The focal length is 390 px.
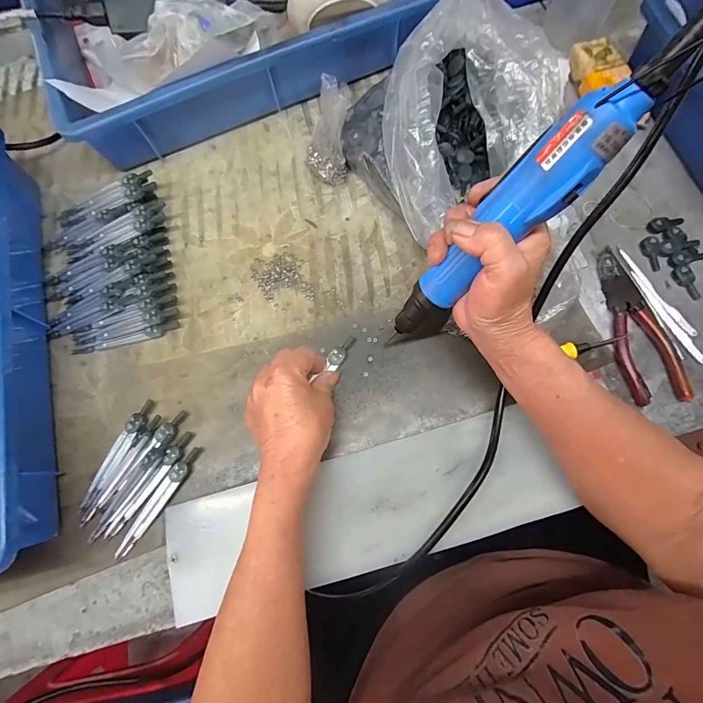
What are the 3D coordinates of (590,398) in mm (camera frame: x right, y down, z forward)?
(166, 32, 273)

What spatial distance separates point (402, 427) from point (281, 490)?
12.9 centimetres

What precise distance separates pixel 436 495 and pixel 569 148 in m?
0.265

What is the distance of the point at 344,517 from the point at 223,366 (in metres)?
0.184

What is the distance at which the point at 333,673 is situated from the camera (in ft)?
1.203

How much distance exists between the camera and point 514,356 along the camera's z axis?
0.931 feet

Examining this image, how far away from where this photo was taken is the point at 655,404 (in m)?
0.345

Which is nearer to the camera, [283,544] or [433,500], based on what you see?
[283,544]

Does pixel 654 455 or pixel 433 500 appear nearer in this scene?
pixel 654 455

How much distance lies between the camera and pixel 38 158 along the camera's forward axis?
469 mm

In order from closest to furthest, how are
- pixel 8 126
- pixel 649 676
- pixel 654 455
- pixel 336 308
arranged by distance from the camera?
pixel 649 676
pixel 654 455
pixel 336 308
pixel 8 126

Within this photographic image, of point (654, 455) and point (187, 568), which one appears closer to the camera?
point (654, 455)

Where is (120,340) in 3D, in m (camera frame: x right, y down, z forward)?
(-0.234, -0.011, 0.397)

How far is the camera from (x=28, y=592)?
0.338m

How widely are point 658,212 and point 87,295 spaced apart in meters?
0.591

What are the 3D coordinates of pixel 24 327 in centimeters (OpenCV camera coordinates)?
(-30.2, -2.2, 36.2)

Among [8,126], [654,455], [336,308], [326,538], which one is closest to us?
[654,455]

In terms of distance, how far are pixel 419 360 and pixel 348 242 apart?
149 millimetres

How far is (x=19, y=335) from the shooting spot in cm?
35.5

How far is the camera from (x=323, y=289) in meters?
0.405

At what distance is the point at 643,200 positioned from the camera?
1.338ft

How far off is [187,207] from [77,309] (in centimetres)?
15.7

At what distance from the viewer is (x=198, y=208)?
442 millimetres
